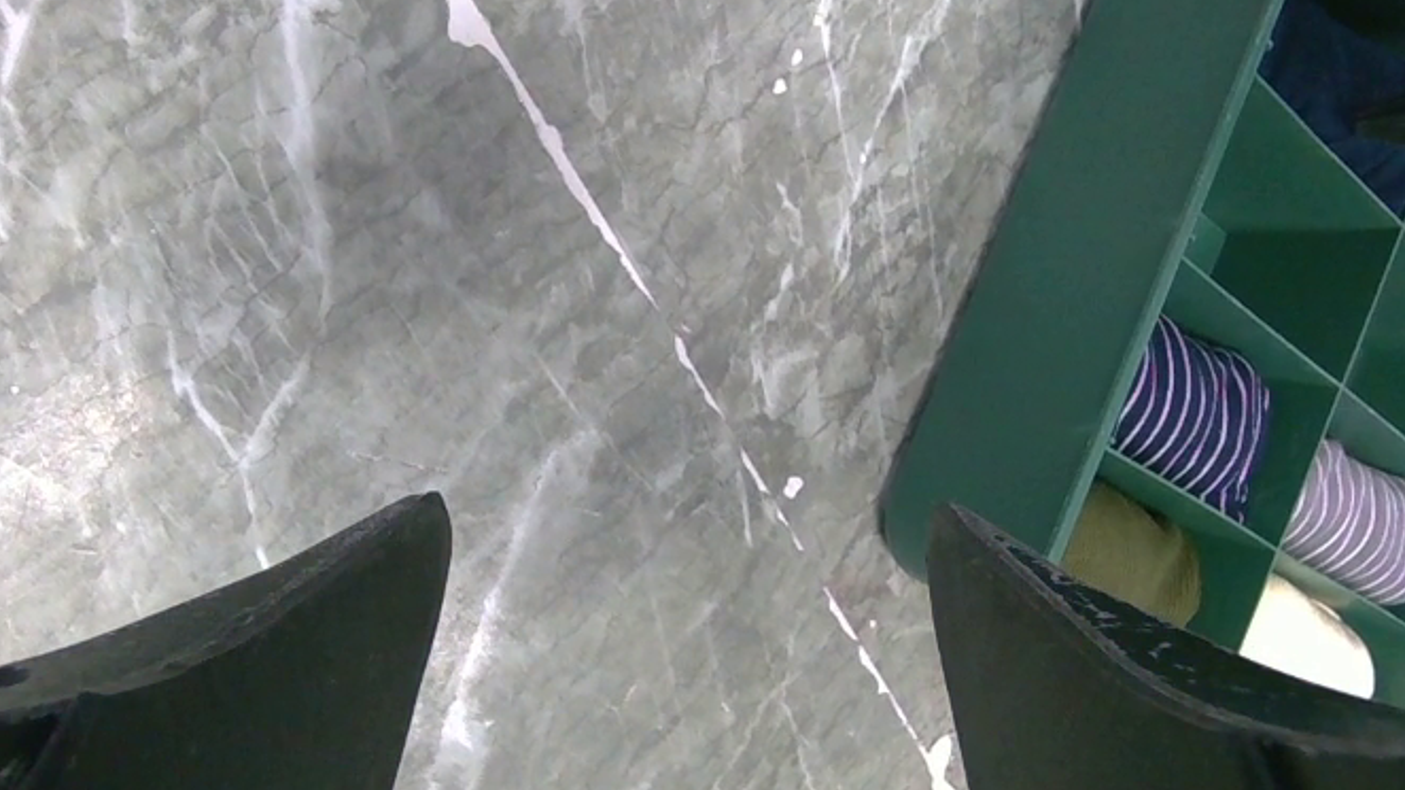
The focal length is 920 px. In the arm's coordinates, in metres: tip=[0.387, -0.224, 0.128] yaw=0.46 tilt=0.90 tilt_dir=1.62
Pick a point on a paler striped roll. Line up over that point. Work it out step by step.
Paler striped roll: at (1365, 525)
Spot straight below the gripper: (515, 445)
Gap right in the image ≈ 0.299 m
Gap up in the image ≈ -0.036 m
Image right, in the arm's axes = (cos(yaw), sin(yaw)) = (cos(0.46), sin(0.46)) = (0.896, 0.444)
Image up, in the arm's axes = (-sin(yaw), cos(yaw)) = (-0.444, 0.896)
Move = gap right * image right + gap up * image up = 0.299 * (0.896, 0.444) + (-0.036) * (-0.444, 0.896) = (0.284, 0.100) m
Target = tip + move = (0.387, -0.224) + (0.284, 0.100) = (0.671, -0.124) m
Length of the move = sqrt(0.284^2 + 0.100^2) = 0.301 m
Lined up before moving (within 0.02 m)? 0.301 >= 0.02, so no
